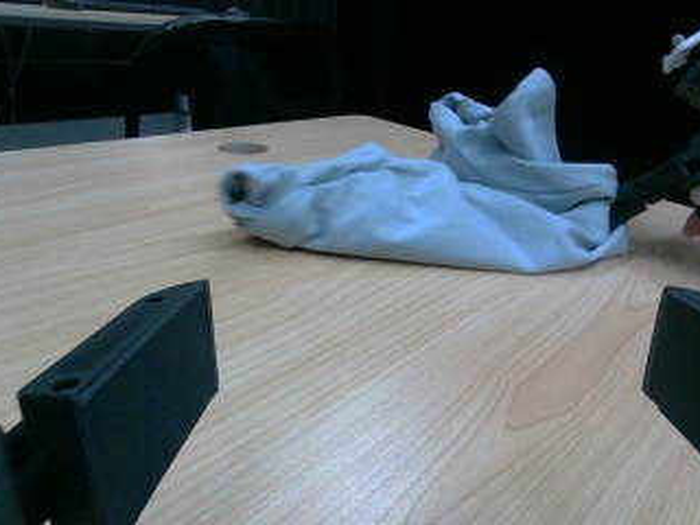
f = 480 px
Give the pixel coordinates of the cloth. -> column 432, row 202
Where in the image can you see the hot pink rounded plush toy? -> This photo doesn't show any hot pink rounded plush toy.
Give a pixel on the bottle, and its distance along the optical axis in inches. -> I can't tell, because I don't see any bottle.
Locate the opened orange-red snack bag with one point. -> No opened orange-red snack bag in view, so I can't say.
